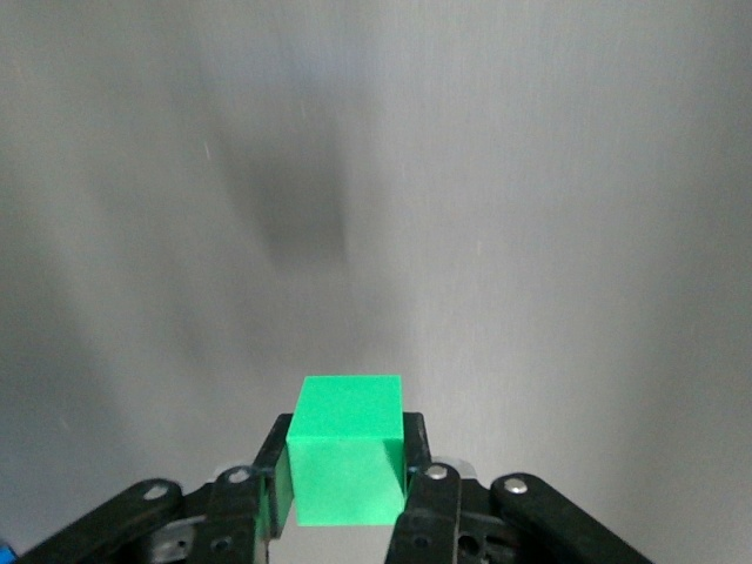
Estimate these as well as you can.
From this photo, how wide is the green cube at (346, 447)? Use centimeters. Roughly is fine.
I'd estimate 3 centimeters.
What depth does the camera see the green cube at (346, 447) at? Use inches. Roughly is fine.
5 inches from the camera.
